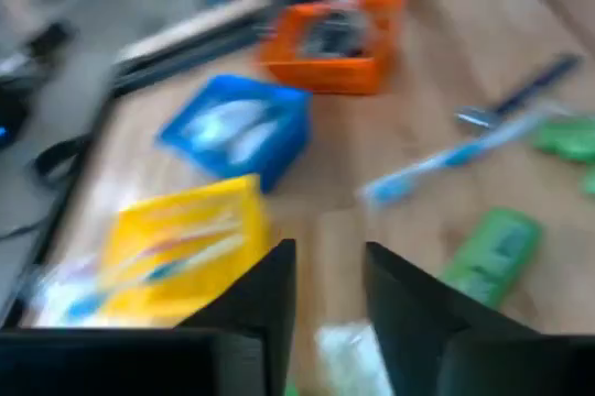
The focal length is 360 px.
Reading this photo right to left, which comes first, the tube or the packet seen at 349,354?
the tube

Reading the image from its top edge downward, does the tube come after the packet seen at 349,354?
no

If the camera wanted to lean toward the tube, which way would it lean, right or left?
right

